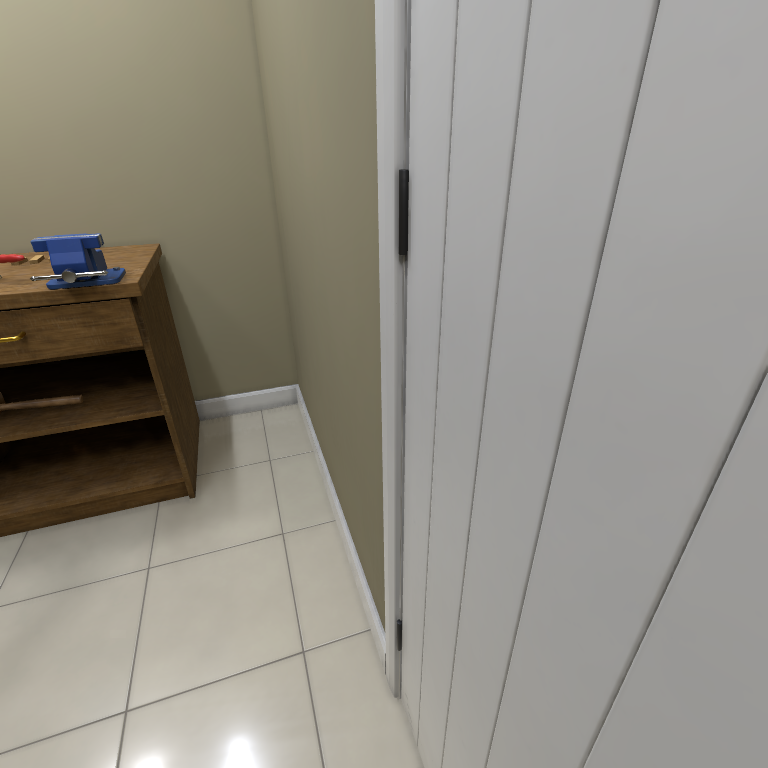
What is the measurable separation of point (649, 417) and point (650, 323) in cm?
5.0

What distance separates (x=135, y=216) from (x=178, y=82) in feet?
1.558

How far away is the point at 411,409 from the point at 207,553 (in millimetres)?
1098

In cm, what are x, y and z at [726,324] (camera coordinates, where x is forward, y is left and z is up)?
(18.5, -14.6, 2.5)

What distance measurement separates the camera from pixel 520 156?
0.293m

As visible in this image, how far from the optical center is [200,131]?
154.4 cm

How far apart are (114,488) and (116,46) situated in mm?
1430

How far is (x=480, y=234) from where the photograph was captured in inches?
14.02

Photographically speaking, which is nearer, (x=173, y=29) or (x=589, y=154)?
(x=589, y=154)

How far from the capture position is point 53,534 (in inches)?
56.77

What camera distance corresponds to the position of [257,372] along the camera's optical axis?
202.8 cm

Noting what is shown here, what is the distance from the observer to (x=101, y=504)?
58.95 inches

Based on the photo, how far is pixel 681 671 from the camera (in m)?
0.238

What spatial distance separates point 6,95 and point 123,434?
118.0 centimetres

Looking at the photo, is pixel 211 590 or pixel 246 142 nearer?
pixel 211 590

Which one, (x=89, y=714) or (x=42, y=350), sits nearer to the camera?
(x=89, y=714)

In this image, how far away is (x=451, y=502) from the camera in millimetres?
511

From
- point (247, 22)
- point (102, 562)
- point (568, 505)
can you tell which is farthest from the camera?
point (247, 22)

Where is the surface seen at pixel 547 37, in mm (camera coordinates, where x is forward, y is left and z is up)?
(253, -95, 201)

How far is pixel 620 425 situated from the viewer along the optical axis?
0.250 metres

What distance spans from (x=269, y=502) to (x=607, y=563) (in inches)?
56.26

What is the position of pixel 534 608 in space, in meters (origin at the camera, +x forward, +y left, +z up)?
(0.373, -0.129, -0.192)

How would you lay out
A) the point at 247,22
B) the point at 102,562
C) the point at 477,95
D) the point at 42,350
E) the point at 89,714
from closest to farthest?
the point at 477,95
the point at 89,714
the point at 42,350
the point at 102,562
the point at 247,22
